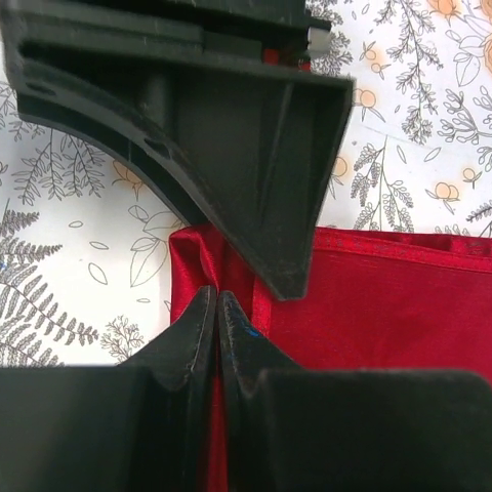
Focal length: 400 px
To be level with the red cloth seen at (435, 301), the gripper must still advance 1.2 cm.
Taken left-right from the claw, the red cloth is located 9.4 cm to the right.
